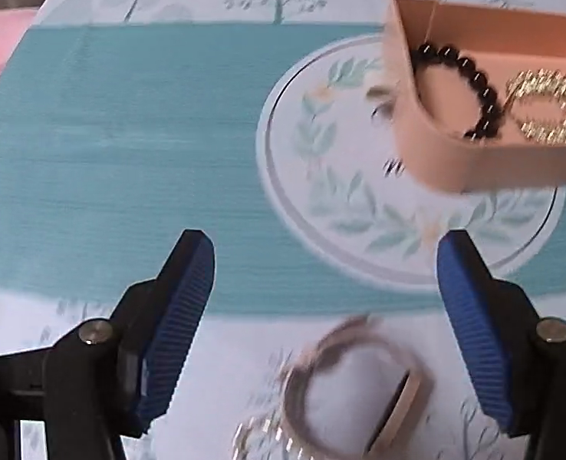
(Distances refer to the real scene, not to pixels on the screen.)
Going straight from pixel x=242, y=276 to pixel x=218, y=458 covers 101 millimeters.
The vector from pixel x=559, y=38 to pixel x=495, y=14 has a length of 69 millimeters.
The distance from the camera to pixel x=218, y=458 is 216 millimeters.
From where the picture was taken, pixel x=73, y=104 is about 322 millimeters away.
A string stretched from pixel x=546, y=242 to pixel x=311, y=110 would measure 181 millimeters.
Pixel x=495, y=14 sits 306 millimeters from the camera.
